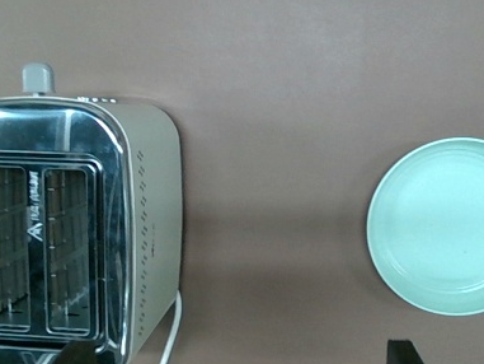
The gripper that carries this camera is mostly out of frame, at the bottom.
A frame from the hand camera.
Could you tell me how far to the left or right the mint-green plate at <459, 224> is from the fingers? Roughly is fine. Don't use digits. Right by two hundred eighteen millimetres.
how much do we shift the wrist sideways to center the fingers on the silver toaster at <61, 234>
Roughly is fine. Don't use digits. Left by one hundred seventy-two millimetres.
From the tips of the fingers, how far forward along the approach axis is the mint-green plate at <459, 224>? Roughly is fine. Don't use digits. Three hundred eighty-eight millimetres.
